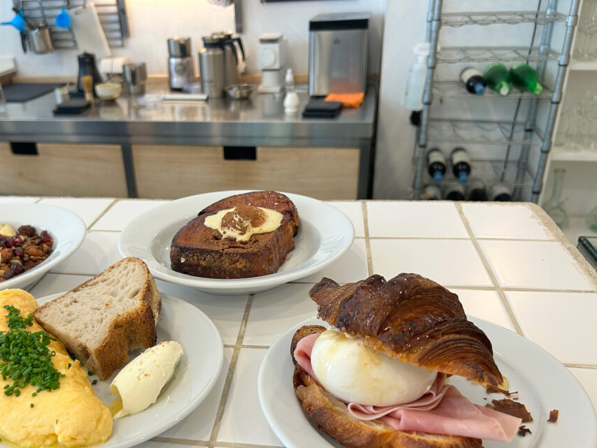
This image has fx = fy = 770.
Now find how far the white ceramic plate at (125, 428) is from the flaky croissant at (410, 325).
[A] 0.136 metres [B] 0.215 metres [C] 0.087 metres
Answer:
B
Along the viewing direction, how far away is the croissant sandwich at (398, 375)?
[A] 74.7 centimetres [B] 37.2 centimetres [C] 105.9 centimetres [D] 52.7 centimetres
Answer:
D
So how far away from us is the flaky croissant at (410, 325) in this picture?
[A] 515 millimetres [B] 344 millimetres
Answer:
A
